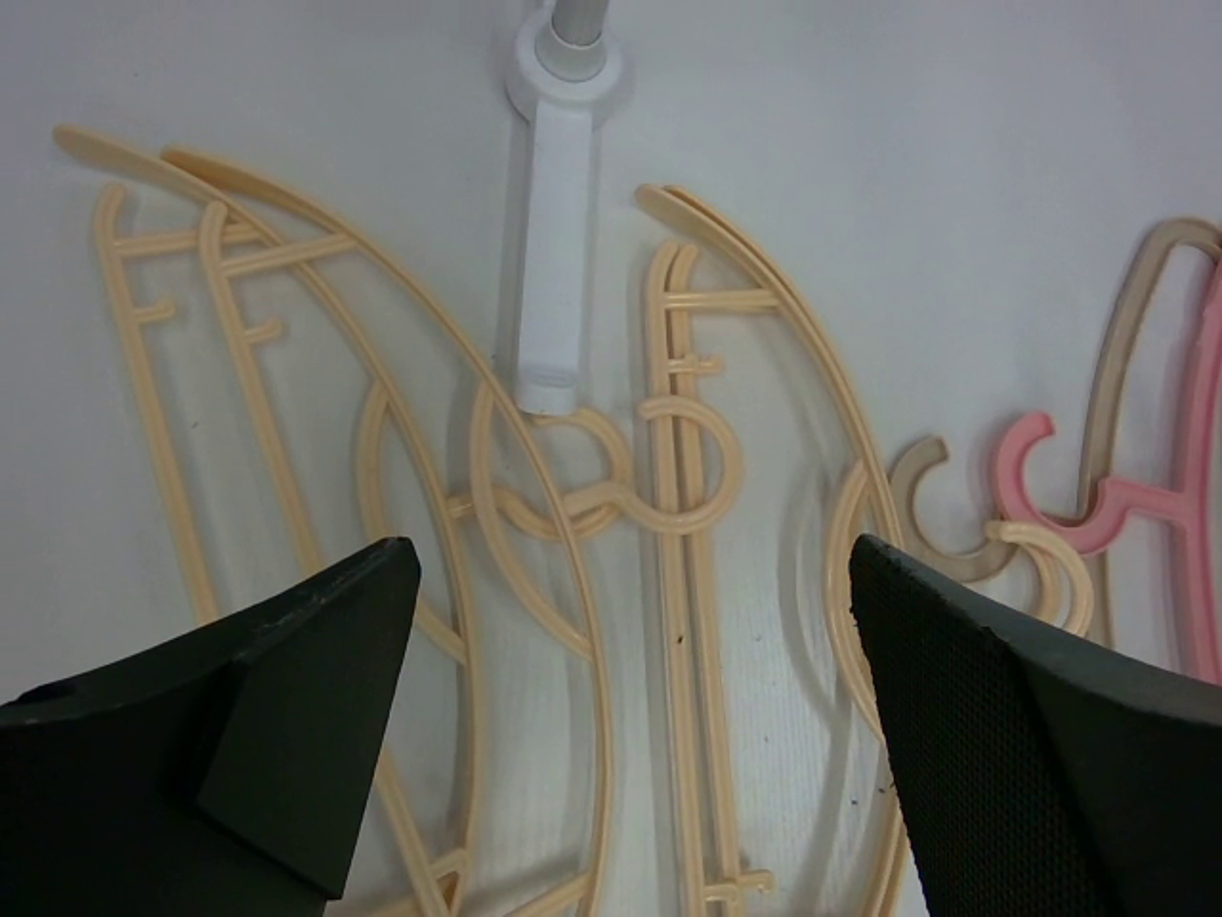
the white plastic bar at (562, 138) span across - 0.029 m
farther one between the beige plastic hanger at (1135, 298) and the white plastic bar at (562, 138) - the beige plastic hanger
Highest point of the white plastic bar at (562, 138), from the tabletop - 0.019 m
